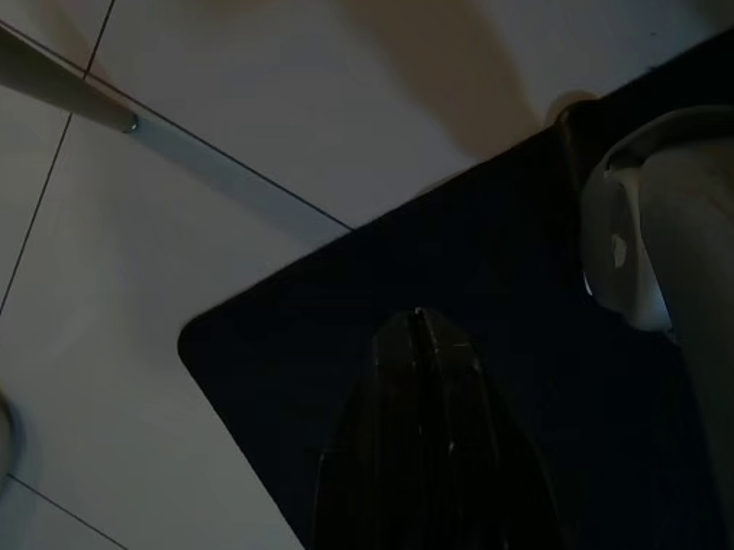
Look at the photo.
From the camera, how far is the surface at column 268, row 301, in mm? 653 mm.
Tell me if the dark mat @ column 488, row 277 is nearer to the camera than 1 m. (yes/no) Yes.
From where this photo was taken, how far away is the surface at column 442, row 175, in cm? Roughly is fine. 59 cm.
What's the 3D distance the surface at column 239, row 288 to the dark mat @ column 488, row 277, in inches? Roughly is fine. 11 in.
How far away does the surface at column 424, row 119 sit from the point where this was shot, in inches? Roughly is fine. 23 in.
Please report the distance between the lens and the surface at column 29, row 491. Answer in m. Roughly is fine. 0.81 m.
